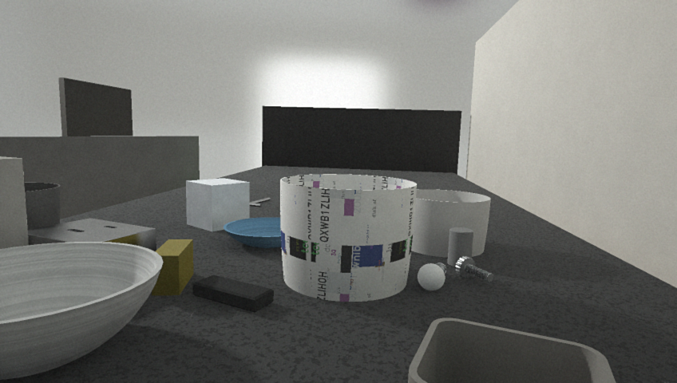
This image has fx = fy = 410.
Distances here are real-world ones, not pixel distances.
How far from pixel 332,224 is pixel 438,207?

~17 cm

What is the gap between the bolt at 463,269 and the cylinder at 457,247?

~2 cm

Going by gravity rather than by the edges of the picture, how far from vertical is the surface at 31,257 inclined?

~20 degrees

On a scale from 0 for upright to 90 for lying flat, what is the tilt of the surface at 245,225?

~44 degrees

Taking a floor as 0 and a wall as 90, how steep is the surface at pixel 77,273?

~56 degrees

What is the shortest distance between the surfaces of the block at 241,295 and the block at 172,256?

~1 cm

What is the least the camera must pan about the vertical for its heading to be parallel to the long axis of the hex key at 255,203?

~21 degrees

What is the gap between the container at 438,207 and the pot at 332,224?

~6 cm

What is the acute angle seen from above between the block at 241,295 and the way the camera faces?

~63 degrees

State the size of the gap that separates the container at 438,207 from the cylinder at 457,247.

~1 cm

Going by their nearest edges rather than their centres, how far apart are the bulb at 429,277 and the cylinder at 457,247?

~5 cm

